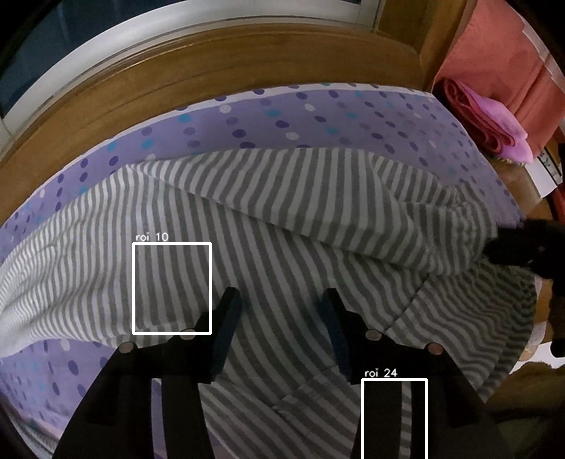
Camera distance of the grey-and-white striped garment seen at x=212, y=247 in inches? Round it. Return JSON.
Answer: {"value_in": 5}
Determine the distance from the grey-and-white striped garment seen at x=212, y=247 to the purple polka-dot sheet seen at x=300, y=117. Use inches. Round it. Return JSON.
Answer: {"value_in": 6}
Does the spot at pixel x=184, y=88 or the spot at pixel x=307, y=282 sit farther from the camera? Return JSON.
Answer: {"value": "spot at pixel x=184, y=88"}
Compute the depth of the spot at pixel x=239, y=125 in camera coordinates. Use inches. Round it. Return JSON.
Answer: {"value_in": 7}
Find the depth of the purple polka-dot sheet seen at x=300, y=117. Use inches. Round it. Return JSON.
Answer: {"value_in": 7}
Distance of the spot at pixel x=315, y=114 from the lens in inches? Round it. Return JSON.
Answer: {"value_in": 8}
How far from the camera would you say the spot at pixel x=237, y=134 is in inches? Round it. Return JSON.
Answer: {"value_in": 7}
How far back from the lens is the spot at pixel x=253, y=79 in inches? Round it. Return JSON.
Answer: {"value_in": 8}
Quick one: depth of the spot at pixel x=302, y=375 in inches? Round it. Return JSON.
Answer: {"value_in": 4}
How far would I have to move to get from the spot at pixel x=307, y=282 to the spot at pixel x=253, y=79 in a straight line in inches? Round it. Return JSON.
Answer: {"value_in": 9}
